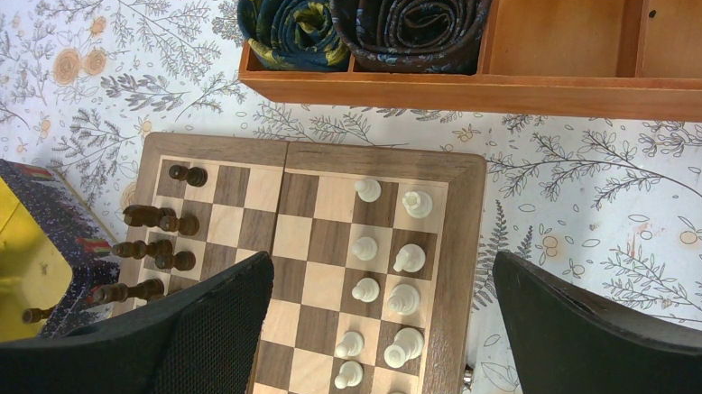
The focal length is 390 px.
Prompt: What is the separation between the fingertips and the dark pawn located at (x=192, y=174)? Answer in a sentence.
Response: The straight-line distance between the gripper tips and the dark pawn located at (x=192, y=174) is 221 millimetres.

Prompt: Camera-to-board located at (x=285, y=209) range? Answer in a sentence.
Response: Relative to the camera, the board located at (x=285, y=209) sits at a depth of 284 millimetres.

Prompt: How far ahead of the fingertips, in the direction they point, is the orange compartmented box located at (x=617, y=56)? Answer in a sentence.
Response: Along the gripper's pointing direction, the orange compartmented box lies ahead of the fingertips by 158 millimetres.

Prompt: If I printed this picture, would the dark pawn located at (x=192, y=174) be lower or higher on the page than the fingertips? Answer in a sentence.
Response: In the picture, the dark pawn located at (x=192, y=174) appears higher than the fingertips.

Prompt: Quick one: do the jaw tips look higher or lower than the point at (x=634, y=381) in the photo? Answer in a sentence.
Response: The jaw tips are higher in the photo.

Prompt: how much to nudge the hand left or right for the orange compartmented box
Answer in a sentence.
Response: The lateral shift required before the jaws line up with the orange compartmented box is 151 millimetres to the right.

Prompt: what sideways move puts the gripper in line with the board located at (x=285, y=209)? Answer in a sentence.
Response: The lateral move that lines the hand up with the board located at (x=285, y=209) is 73 millimetres to the left.

